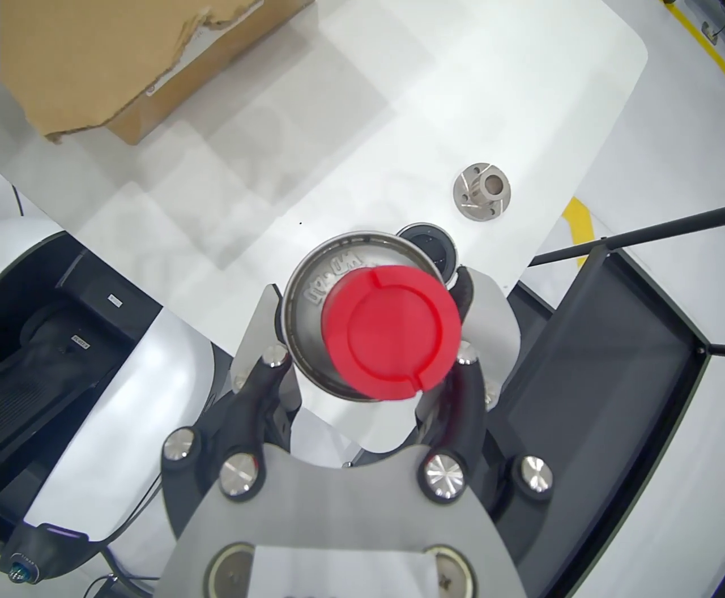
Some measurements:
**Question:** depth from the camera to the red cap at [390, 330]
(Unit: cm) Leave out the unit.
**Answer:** 7.2

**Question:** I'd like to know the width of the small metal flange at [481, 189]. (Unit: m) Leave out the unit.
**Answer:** 0.051

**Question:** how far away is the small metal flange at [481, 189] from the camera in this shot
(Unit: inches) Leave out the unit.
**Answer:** 9.5

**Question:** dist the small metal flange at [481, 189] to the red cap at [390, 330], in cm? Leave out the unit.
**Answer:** 22.7

